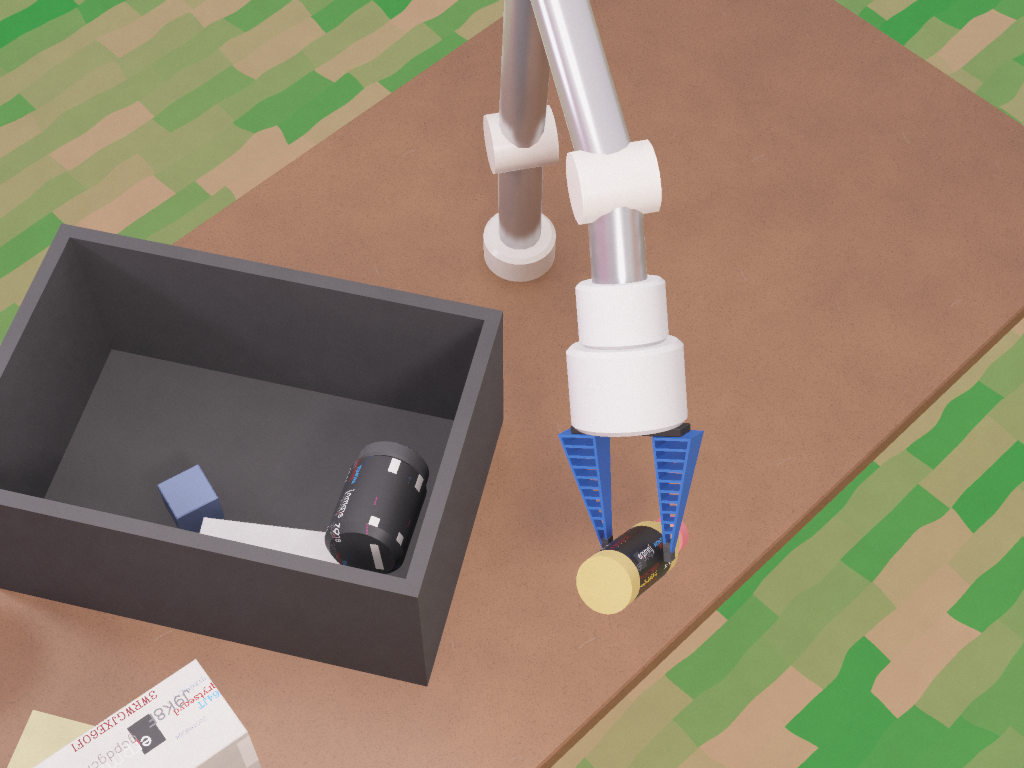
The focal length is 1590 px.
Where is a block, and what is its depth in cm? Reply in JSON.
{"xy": [190, 499], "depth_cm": 133.1}
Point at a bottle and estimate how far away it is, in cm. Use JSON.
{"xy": [626, 567], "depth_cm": 111.1}
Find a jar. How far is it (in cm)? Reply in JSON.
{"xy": [378, 508], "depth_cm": 123.7}
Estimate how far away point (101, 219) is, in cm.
254.6
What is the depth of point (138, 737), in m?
1.033
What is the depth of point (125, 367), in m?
1.448
